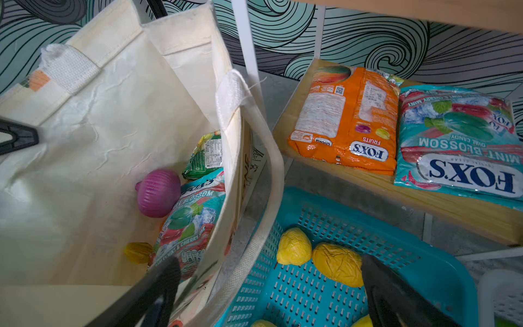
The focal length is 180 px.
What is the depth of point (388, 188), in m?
0.214
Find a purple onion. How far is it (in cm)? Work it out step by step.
Location: (158, 192)
Edges: (158, 169), (158, 217)
Apparent size = 217 - 169 = 48 px
Real size: about 7.3 cm
Distance from the camera = focal length * real size / apparent size = 180 * 7.3 / 48 = 27.4 cm
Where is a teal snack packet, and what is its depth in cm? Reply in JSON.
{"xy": [192, 223], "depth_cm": 24.3}
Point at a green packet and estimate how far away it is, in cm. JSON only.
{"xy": [205, 154], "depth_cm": 31.6}
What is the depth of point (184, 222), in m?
0.251
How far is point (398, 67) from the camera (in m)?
0.438
